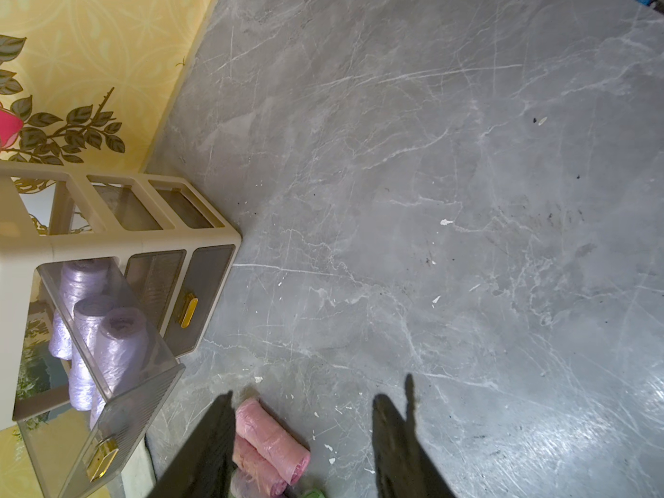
(1) which direction should the robot hand go, and how much, to face the open drawer @ 126,417 straight on
(Unit: cm) Positive means right and up.
Solution: (-13.3, -14.4)
(2) Forward distance along the gripper's pointing direction, fingertips to the open drawer @ 126,417, in cm?
Solution: 9.8
